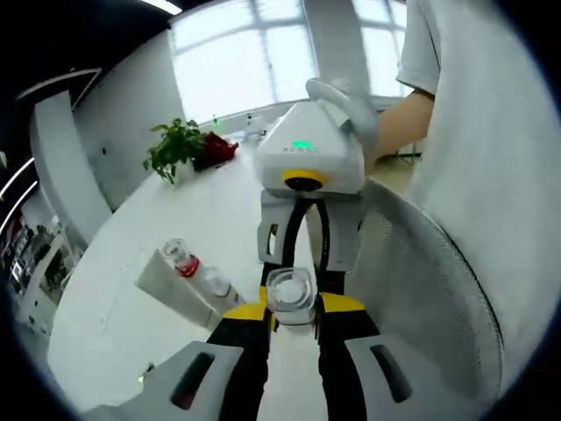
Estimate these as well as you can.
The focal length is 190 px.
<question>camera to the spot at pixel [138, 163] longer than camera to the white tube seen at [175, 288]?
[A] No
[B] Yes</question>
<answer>[B] Yes</answer>
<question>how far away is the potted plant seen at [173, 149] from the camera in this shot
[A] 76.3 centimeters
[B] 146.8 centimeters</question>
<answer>[A] 76.3 centimeters</answer>
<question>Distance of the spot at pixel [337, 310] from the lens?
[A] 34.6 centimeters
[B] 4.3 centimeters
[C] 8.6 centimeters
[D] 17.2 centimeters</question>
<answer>[C] 8.6 centimeters</answer>
